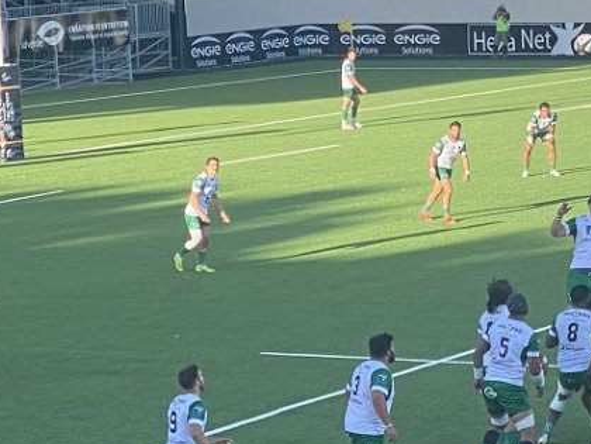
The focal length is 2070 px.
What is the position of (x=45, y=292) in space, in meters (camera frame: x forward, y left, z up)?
(30.52, 3.63, -1.03)

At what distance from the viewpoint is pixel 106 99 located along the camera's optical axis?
205 ft

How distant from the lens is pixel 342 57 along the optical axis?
77472 millimetres

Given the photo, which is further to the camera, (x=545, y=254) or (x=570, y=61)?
(x=570, y=61)

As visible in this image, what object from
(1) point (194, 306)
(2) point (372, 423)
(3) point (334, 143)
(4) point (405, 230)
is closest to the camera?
(2) point (372, 423)

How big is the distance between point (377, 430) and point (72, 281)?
1446 centimetres

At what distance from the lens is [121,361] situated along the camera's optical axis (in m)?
25.5

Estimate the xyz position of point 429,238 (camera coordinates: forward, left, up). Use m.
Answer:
(33.83, -2.19, -0.27)

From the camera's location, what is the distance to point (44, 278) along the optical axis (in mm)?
31745

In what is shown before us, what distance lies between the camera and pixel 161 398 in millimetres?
23358

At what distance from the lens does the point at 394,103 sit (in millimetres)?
57938

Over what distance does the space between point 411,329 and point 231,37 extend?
48.1 m

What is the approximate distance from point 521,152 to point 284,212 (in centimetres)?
906

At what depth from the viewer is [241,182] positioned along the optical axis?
137ft

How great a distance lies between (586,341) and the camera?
1959cm

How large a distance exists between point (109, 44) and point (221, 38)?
6632 millimetres

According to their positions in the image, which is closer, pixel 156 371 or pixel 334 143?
pixel 156 371

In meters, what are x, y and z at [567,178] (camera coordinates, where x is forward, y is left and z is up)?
(40.60, -5.35, 0.87)

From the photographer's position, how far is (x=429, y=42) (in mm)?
76897

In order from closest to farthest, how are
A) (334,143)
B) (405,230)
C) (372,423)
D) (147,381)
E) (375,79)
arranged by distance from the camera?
(372,423)
(147,381)
(405,230)
(334,143)
(375,79)

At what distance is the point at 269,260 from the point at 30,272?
3704mm

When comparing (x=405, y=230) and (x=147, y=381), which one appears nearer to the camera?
(x=147, y=381)

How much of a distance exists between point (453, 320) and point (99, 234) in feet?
33.5
